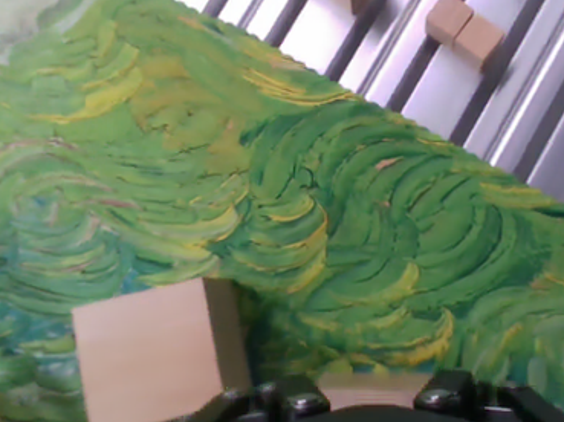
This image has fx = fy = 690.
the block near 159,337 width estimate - 3.0in
